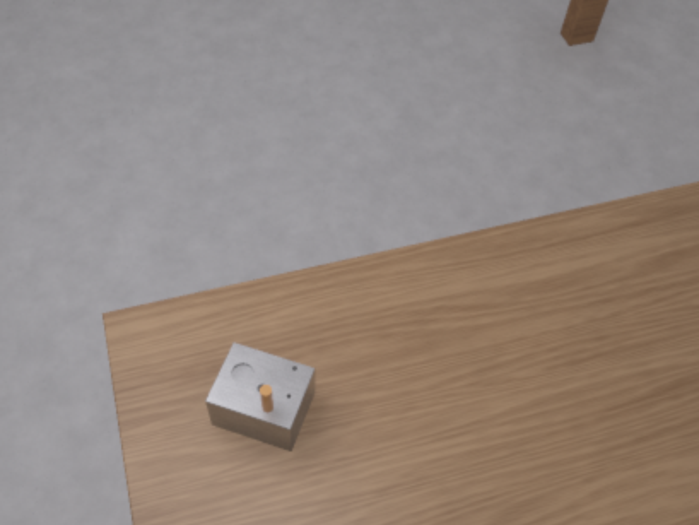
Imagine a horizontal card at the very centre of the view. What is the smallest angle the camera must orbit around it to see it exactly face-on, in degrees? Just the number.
36
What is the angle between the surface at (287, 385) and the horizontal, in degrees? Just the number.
0
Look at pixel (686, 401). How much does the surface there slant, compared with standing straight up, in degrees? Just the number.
90
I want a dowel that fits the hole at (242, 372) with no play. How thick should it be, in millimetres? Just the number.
25
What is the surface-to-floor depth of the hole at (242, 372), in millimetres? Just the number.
5
